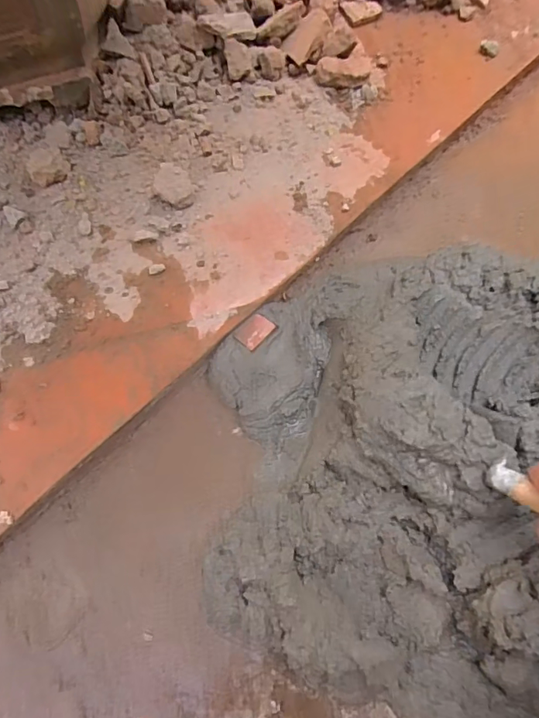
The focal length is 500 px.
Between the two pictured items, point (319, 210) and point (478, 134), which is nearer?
point (319, 210)

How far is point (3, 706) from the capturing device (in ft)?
1.709

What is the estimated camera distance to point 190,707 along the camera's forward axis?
0.516m

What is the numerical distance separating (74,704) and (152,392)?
0.340 meters

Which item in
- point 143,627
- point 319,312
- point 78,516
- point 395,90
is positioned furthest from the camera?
point 395,90

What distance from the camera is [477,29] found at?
1.044 metres

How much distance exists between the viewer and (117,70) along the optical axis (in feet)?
2.972

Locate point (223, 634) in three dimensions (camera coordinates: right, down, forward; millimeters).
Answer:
(-50, 299, 544)

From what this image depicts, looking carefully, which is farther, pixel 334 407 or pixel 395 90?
pixel 395 90

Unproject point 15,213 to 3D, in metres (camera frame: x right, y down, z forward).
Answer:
(-0.410, -0.236, 0.808)

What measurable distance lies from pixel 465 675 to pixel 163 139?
0.883 m

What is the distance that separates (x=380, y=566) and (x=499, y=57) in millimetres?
991

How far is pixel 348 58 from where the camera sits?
95.9cm

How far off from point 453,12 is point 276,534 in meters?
1.149

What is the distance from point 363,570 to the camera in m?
0.535

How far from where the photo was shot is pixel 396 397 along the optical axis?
52.8 centimetres

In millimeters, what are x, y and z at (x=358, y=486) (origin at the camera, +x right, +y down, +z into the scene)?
(100, 143, 562)

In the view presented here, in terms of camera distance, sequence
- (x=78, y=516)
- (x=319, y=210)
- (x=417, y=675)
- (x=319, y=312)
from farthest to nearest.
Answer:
(x=319, y=210), (x=319, y=312), (x=78, y=516), (x=417, y=675)

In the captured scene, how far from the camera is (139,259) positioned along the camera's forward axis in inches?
29.82

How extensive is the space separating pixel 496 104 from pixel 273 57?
1.446 ft

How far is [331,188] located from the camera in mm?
817

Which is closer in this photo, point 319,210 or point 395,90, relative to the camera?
point 319,210

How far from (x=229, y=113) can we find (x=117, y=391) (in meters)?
0.578
